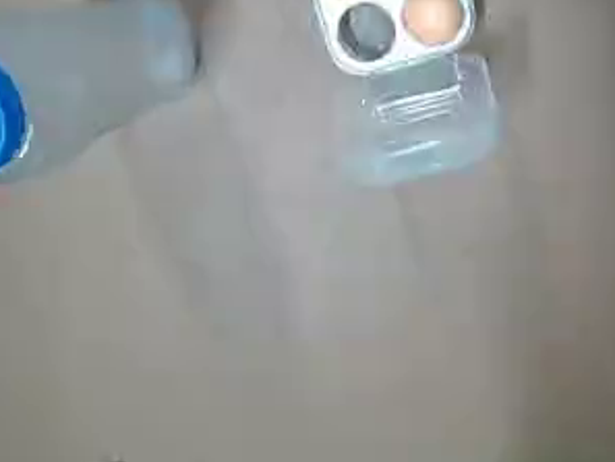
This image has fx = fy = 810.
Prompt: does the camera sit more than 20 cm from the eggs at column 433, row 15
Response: Yes

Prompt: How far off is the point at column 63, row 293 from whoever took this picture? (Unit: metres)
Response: It's about 0.700 m away.

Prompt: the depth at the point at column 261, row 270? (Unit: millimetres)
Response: 661 mm, roughly.

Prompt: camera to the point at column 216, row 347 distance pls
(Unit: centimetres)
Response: 69.2 cm, roughly.

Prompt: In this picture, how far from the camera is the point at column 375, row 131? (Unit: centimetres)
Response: About 49.9 cm from the camera.

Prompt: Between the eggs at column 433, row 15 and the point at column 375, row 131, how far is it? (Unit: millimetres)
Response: The distance is about 94 mm.

